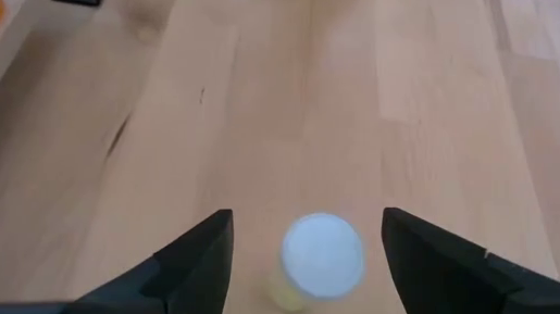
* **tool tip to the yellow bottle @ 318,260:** 0.4 inches
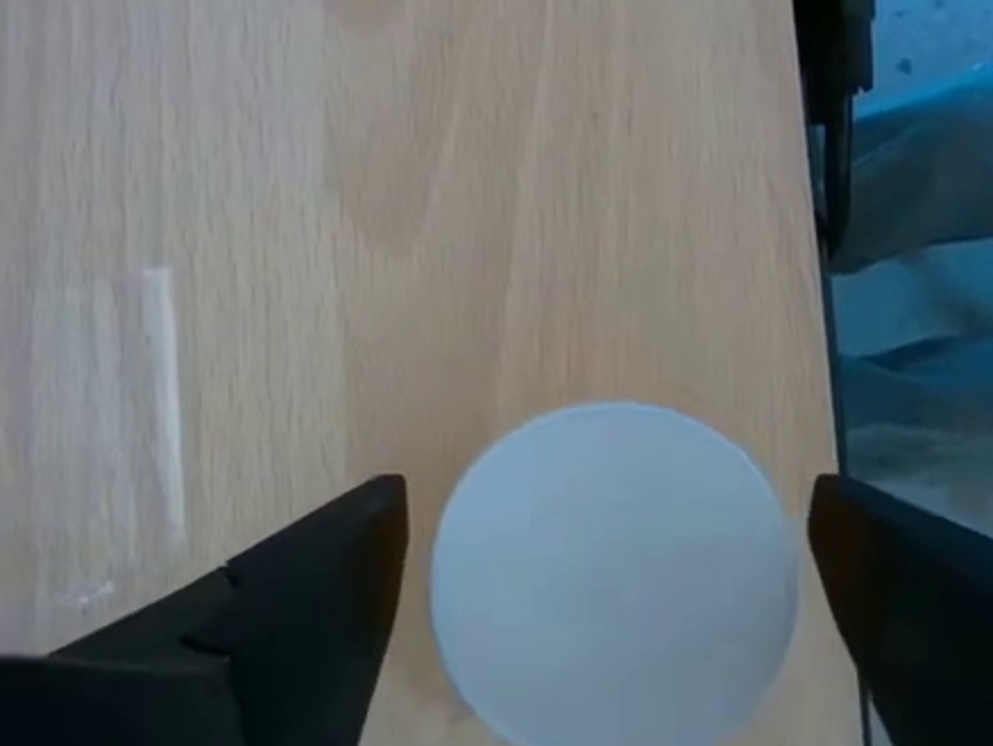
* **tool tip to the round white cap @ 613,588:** 0.9 inches
